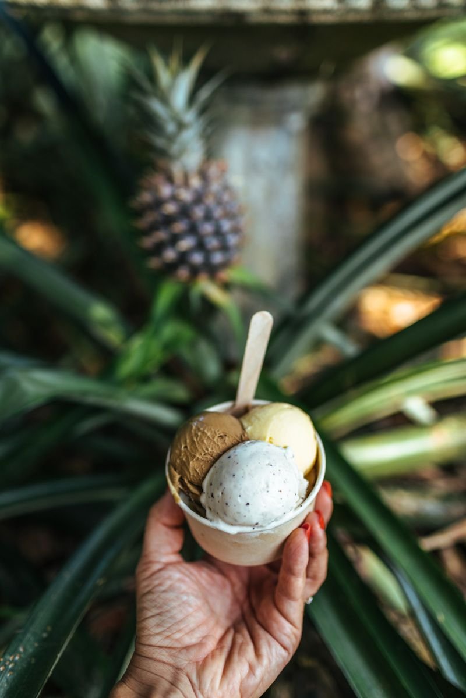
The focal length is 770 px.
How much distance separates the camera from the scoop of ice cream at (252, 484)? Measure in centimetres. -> About 41.8 cm
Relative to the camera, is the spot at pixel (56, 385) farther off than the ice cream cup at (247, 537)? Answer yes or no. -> Yes
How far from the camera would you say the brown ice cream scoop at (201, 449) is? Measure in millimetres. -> About 450 mm
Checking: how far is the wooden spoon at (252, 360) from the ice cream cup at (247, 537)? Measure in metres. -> About 0.108 m
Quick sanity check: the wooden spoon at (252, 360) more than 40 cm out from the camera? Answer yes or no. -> Yes
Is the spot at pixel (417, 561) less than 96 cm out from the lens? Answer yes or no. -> Yes
